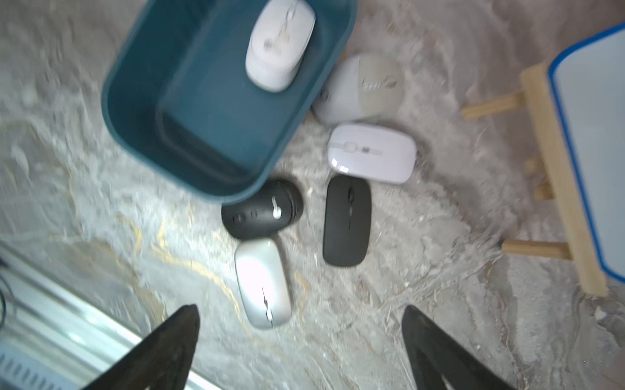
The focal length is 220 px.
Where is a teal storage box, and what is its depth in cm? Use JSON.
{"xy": [187, 112], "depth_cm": 25.9}
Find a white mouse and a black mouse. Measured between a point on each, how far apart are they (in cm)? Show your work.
White mouse: at (372, 152), depth ≈ 25.9 cm
Black mouse: at (348, 199), depth ≈ 26.5 cm
Difference in the image plane ≈ 5.9 cm
Depth difference = 26.5 - 25.9 = 0.6 cm
Distance = √(difference in the image plane² + depth difference²) = √(5.9² + 0.6²) = 5.9 cm
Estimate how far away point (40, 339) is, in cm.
26.8
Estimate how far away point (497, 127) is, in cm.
29.3
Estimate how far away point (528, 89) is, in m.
0.211
